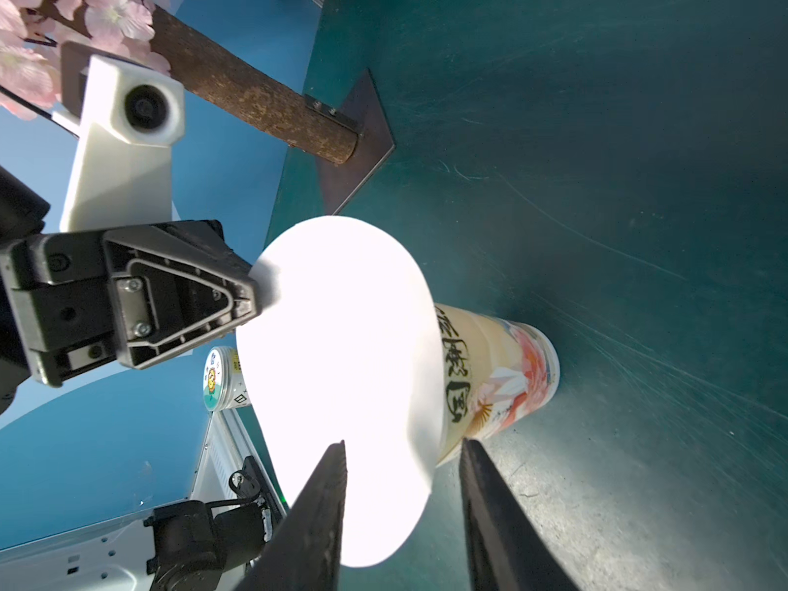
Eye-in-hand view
Input: Lateral offset direction of the cup at (499,355) relative to the TCP: left or right? Use a full sentence.
Output: The side of the gripper that the cup at (499,355) is on is the right.
Input: 4 inches forward along the gripper axis — would that still leave it short of the cup at (499,355)? (Y/N)
Output: N
